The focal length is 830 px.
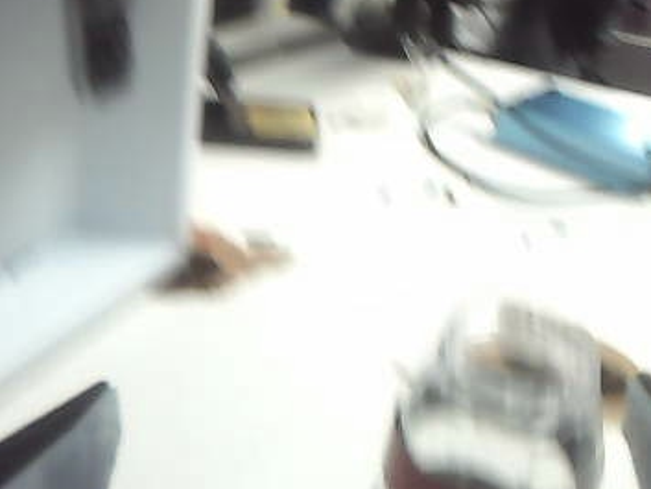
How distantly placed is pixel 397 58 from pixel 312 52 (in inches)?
3.61

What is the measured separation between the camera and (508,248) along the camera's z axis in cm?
52.0

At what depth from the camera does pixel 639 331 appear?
46.4 centimetres

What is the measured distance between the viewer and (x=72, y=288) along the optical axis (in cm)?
42.6

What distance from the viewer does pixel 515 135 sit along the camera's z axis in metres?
0.650

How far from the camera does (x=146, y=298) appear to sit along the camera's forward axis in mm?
446

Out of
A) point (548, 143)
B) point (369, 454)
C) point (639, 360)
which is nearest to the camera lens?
point (369, 454)

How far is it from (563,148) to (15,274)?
0.402 m

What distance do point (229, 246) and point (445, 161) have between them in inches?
7.84

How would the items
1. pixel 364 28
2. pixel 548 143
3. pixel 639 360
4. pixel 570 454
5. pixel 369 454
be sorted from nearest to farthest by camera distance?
pixel 570 454 → pixel 369 454 → pixel 639 360 → pixel 548 143 → pixel 364 28

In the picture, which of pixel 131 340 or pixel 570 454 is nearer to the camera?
pixel 570 454

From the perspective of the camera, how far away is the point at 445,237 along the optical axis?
52.3cm

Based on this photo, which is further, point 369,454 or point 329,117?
point 329,117

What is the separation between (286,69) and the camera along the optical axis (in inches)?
29.69

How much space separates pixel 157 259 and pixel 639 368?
0.259 metres

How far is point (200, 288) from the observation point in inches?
18.01

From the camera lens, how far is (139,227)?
0.453 m

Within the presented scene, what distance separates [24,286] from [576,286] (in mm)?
304

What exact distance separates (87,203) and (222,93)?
0.682 ft

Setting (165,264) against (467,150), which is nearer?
(165,264)

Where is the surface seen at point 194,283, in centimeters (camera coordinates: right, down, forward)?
(-7.1, 2.1, 46.2)

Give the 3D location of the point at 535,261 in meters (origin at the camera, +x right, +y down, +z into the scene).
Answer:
(0.129, 0.010, 0.510)

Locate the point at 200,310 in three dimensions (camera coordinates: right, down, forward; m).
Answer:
(-0.065, 0.034, 0.443)
